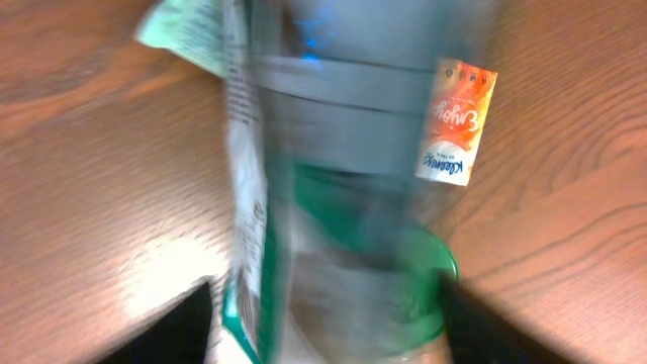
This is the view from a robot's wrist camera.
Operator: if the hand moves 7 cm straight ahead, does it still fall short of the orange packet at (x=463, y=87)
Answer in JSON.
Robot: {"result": true}
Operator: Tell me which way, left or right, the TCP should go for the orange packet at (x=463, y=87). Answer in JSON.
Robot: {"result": "right"}
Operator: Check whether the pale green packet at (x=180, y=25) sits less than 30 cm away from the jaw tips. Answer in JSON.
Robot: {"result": true}
